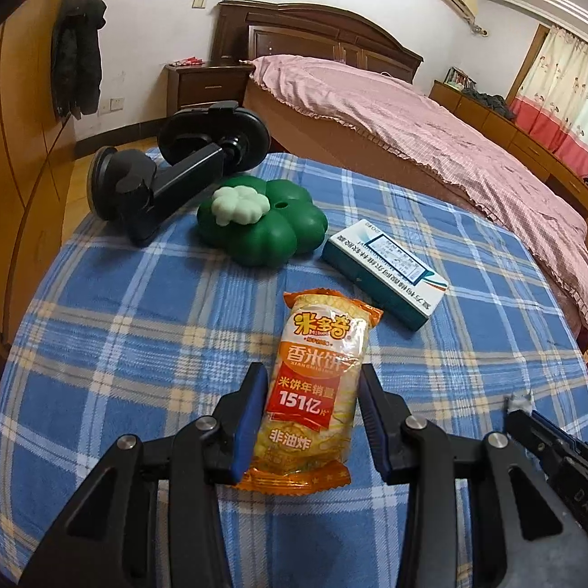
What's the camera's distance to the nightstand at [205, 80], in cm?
105.3 cm
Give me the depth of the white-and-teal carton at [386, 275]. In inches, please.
7.2 in
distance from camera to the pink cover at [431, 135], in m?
0.885 m
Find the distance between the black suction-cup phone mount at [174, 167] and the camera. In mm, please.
167 mm
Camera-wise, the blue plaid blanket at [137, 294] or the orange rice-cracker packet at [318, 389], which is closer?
the orange rice-cracker packet
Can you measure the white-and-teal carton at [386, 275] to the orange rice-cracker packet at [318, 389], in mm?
104 mm
